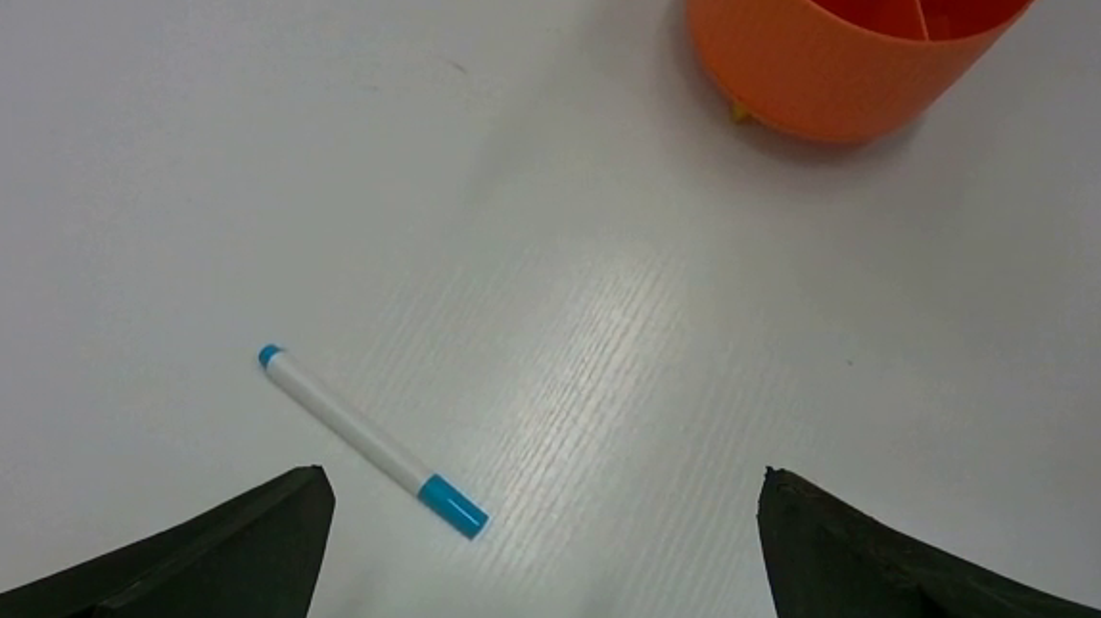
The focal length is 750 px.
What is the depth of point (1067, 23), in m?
0.44
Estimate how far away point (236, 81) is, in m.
0.36
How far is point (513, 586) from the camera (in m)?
0.32
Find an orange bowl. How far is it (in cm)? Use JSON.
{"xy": [829, 33], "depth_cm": 30.7}
